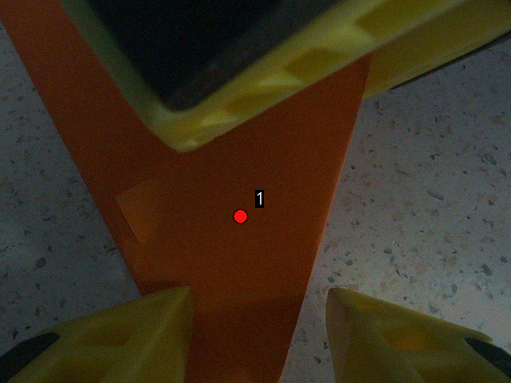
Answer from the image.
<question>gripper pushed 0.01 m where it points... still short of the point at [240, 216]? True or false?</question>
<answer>true</answer>
